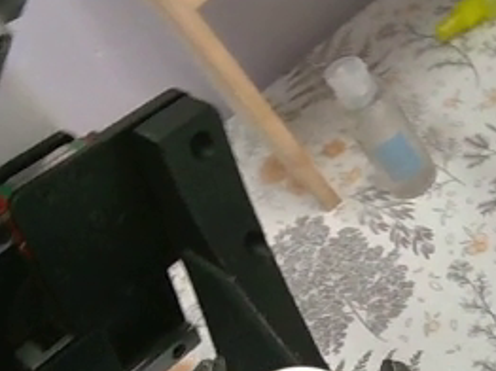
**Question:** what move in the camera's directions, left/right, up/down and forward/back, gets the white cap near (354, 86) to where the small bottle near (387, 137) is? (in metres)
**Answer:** right 0.024, down 0.030, forward 0.023

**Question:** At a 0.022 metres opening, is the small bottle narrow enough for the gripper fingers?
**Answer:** no

